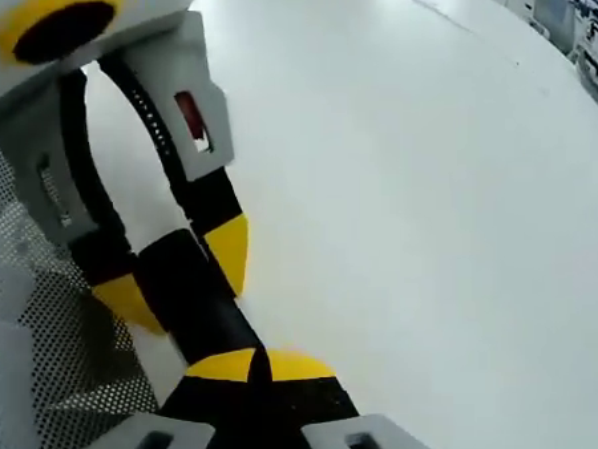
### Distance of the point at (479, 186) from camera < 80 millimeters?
No

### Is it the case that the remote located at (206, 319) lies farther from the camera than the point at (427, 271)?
No

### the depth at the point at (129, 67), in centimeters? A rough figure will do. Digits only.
7

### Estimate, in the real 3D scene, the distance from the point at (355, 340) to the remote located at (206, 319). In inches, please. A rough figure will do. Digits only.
3

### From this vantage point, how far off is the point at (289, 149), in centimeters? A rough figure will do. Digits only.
19

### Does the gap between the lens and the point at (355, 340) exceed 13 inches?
No

